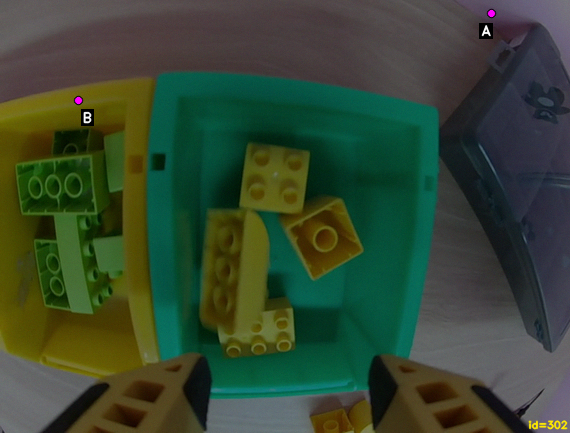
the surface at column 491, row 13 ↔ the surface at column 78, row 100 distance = 13 inches.
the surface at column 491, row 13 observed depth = 7 inches.
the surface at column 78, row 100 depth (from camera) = 4 inches.
